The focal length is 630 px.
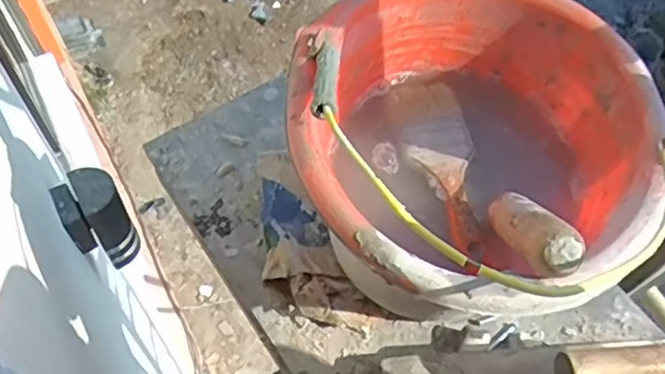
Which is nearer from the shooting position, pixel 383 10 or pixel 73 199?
pixel 383 10

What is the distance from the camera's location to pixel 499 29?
0.564m

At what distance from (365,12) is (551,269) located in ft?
0.863

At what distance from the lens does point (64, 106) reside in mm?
2327

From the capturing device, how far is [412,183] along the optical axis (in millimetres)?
525

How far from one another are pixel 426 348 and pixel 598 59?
292 mm

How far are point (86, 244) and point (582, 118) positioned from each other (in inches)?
33.17

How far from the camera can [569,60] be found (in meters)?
0.541

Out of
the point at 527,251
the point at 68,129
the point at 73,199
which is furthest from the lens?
the point at 68,129

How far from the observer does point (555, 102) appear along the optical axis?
557 mm

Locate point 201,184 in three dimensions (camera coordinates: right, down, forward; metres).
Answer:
(-0.135, -0.002, 0.645)

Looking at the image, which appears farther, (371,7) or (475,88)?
(475,88)

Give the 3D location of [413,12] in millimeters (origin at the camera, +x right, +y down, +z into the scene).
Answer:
(70, -149, 536)

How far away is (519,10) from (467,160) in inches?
5.54

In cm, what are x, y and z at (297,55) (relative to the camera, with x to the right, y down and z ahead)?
(-2.5, -9.6, 45.6)

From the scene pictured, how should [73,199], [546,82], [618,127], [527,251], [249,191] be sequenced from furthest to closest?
[73,199]
[249,191]
[546,82]
[618,127]
[527,251]

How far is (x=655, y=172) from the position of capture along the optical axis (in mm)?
435

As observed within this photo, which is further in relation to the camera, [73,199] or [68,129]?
[68,129]

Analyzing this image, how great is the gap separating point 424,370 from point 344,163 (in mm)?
187

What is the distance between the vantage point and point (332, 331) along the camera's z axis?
56.7 centimetres

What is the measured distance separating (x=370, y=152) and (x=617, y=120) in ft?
0.661

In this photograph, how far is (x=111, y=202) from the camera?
1.076 metres

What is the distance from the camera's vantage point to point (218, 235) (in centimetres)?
61.9
